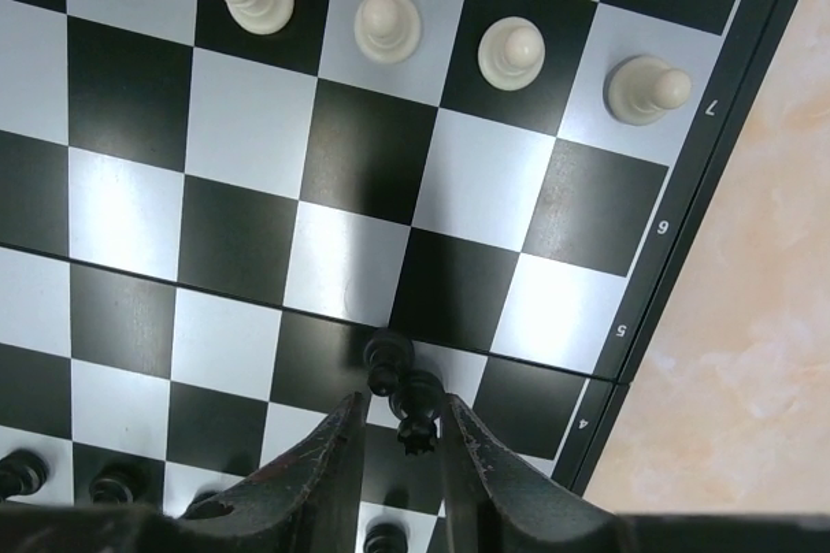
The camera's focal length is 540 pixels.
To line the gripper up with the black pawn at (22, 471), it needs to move 5 in to the left.
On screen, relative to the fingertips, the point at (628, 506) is lower.
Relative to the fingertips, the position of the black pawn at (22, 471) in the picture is lower.
